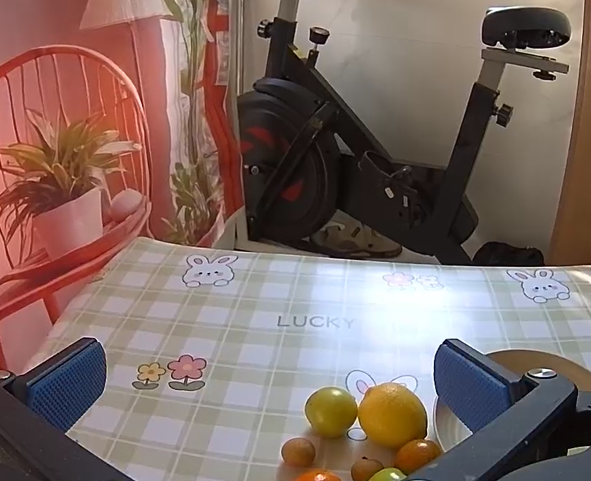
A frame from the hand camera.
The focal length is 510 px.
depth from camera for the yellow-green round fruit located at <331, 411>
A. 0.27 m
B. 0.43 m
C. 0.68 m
B

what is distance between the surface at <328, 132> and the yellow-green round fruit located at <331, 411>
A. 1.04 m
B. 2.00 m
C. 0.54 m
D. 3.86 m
A

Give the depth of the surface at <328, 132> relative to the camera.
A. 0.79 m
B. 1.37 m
B

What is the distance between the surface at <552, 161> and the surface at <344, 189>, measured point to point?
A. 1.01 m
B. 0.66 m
B

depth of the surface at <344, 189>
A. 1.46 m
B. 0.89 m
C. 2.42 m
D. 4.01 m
A

